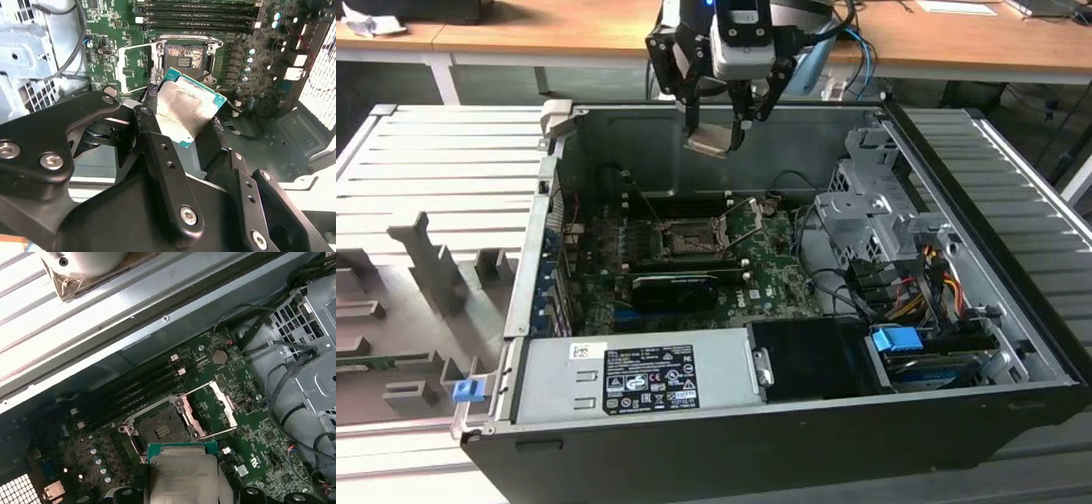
Prompt: Is the surface at [94, 287] further away from the camera than the surface at [330, 389]?
(a) Yes (b) No
Response: (a) Yes

Prompt: Is the surface at [8, 434] further away from the camera than the cpu cover at [212, 407]?
(a) Yes (b) No
Response: (b) No

Prompt: Is the surface at [178, 281] further away from the camera than the surface at [62, 484]?
(a) Yes (b) No
Response: (a) Yes

Prompt: Is the bare socket at [162, 428] further away from the camera than the surface at [328, 379]?
(a) No (b) Yes
Response: (b) Yes

Prompt: If I'm looking through this camera, how far away is the surface at [260, 316]?
(a) 49.4 cm (b) 71.5 cm (c) 34.2 cm (d) 103.4 cm
Response: (c) 34.2 cm

Prompt: What distance is there between the bare socket at [162, 428] and the cpu cover at [212, 407]?
(a) 7.3 cm (b) 3.5 cm
Response: (a) 7.3 cm

